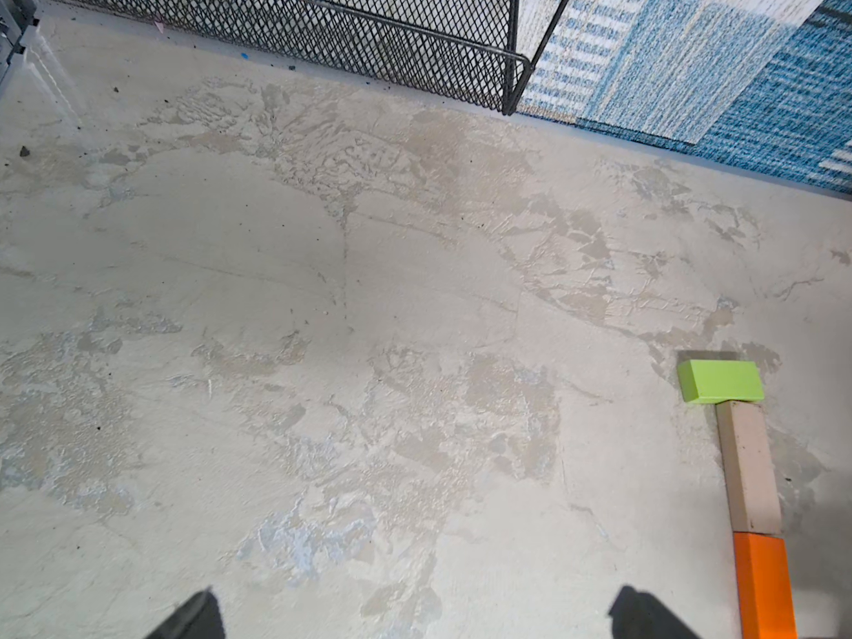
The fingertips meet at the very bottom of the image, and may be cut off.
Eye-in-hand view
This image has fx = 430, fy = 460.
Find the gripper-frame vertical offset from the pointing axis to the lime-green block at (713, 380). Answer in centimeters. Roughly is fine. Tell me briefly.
Move 7 cm down.
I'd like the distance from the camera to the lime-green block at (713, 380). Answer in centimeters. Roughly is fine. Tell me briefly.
Estimated at 33 cm.
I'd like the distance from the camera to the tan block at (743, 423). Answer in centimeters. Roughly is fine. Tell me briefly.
Estimated at 33 cm.
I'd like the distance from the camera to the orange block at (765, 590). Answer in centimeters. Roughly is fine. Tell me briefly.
Estimated at 29 cm.
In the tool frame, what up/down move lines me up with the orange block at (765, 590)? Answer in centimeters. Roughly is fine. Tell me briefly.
The gripper should go 17 cm down.
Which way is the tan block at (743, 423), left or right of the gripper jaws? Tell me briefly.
Going by the photo, right.
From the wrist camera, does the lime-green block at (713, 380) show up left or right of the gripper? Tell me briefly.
Looks like right.
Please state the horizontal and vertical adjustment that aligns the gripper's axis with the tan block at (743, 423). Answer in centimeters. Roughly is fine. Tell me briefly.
Shift 23 cm right and 9 cm down.
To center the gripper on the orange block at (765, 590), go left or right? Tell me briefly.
Right for the orange block at (765, 590).
